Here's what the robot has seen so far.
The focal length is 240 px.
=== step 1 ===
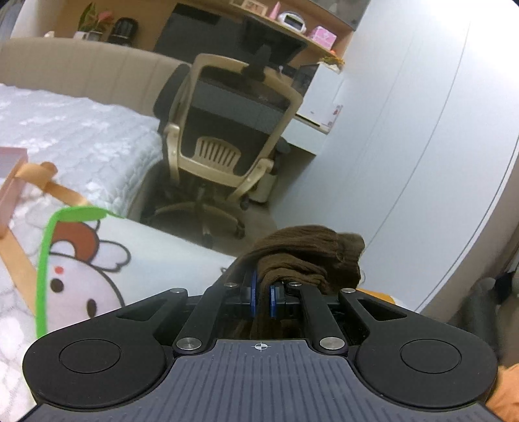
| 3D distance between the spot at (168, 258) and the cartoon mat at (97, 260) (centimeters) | 10 |
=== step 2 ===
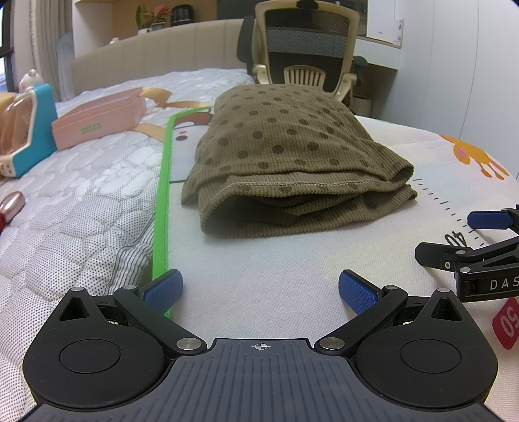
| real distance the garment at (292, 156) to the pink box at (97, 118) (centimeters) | 42 |
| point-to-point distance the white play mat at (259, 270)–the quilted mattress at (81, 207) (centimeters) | 21 |
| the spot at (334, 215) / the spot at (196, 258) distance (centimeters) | 12 |
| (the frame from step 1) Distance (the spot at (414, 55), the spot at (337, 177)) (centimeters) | 84 |
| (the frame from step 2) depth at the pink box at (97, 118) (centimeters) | 38 |
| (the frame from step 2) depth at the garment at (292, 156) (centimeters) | 22 |
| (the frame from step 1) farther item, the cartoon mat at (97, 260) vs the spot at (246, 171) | spot at (246, 171) |
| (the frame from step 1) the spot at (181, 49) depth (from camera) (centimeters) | 125 |
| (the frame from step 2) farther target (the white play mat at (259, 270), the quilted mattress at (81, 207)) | quilted mattress |
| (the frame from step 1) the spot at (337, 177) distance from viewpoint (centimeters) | 132 |
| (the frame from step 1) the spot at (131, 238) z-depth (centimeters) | 32 |
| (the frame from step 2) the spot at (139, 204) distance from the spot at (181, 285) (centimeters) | 13 |
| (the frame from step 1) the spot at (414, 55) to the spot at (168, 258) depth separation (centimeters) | 53 |
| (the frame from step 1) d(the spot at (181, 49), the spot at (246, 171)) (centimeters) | 100 |
